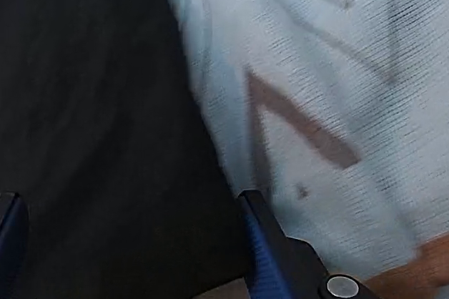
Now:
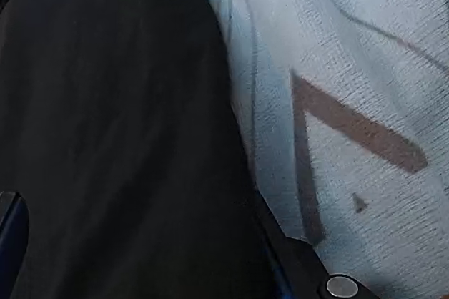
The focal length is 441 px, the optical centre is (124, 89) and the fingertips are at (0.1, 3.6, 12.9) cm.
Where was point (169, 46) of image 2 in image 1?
[128, 34]
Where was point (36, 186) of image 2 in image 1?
out of view
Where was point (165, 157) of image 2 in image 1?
[122, 136]
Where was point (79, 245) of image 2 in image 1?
[33, 214]
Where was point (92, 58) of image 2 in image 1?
[51, 39]
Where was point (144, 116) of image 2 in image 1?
[102, 97]
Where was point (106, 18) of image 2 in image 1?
[67, 2]
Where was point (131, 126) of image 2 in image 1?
[88, 106]
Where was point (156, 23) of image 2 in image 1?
[116, 11]
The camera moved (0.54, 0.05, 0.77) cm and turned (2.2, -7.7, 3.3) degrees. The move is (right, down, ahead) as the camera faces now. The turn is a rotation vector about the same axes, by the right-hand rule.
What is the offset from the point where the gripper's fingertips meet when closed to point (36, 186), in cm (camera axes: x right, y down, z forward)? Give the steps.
Match in image 1: out of view, so can't triangulate
Estimated depth ≈ 18.1 cm
Right of the camera = (x − centre x) × depth / focal length = (36 − 124) × 18.1 / 441 = -3.6 cm
Down from the camera = (y − centre y) × depth / focal length = (186 − 89) × 18.1 / 441 = 4.0 cm
From the fingertips = (right, down, depth) − fingertips = (-3.6, 4.0, 18.1) − (0.1, 3.6, 12.9) = (-3.7, 0.4, 5.2) cm
Between the fingers? no
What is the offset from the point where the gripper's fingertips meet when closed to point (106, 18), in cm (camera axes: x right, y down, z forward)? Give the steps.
Match in image 1: (67, 2)
Lens distortion: too large to triangulate
Estimated depth ≈ 18.1 cm
Right of the camera = (x − centre x) × depth / focal length = (106 − 124) × 18.1 / 441 = -0.7 cm
Down from the camera = (y − centre y) × depth / focal length = (18 − 89) × 18.1 / 441 = -2.9 cm
From the fingertips = (right, down, depth) − fingertips = (-0.7, -2.9, 18.1) − (0.1, 3.6, 12.9) = (-0.8, -6.5, 5.2) cm
Between the fingers? no
